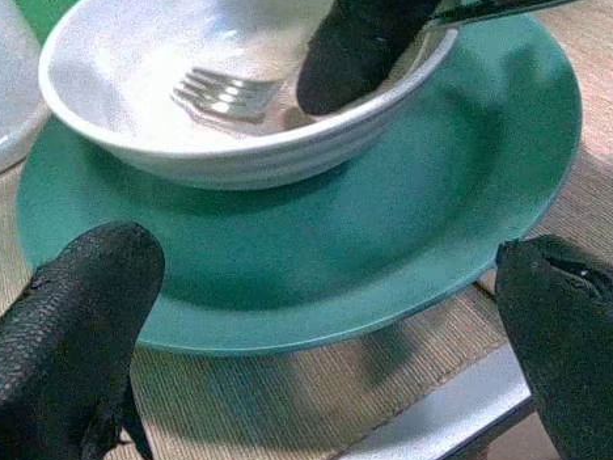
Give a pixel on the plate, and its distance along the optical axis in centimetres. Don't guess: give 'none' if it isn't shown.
(383, 220), 19.5 centimeters
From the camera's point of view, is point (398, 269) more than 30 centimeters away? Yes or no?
no
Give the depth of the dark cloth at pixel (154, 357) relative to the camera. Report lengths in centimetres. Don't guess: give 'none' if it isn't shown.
none
